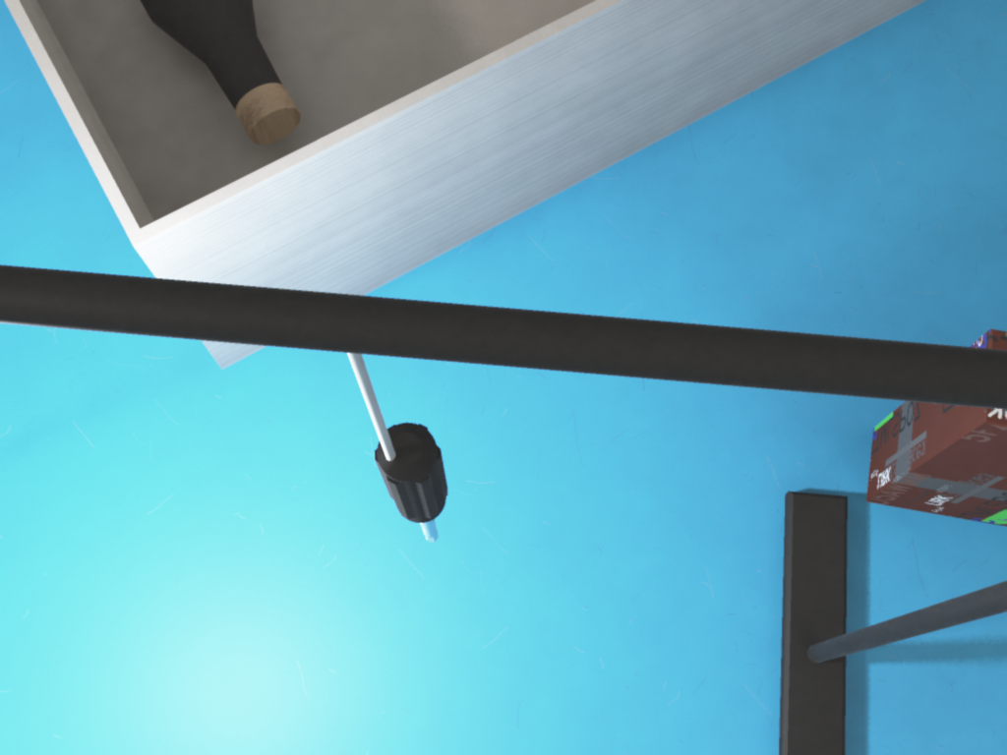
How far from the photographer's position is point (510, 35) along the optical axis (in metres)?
0.720

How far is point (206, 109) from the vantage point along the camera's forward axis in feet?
2.315

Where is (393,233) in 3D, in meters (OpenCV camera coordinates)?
(-0.055, -0.072, 0.626)

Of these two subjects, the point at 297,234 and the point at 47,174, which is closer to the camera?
the point at 297,234

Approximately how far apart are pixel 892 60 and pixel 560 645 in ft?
1.255

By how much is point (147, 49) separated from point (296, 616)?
0.334 metres

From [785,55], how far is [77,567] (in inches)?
18.26

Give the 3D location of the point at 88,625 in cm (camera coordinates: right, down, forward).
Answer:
(-20.7, 12.4, 62.7)

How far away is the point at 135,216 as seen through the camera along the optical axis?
519 mm

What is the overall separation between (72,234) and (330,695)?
287mm

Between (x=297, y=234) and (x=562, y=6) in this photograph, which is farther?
(x=562, y=6)

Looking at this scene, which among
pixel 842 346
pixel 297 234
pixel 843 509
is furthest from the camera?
pixel 843 509

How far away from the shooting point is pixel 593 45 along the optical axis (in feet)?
1.835

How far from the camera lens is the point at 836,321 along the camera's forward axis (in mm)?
675

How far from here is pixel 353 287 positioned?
66.1cm

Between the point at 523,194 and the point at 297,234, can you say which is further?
the point at 523,194

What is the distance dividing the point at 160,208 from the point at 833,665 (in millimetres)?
426

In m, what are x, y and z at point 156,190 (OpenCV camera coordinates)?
(-0.191, -0.103, 0.691)

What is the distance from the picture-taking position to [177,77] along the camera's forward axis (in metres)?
0.711

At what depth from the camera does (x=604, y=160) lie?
2.259ft

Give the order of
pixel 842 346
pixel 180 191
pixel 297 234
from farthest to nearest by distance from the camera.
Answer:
pixel 180 191 > pixel 297 234 > pixel 842 346

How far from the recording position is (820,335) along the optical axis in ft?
0.606

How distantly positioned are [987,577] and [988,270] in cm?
16.7
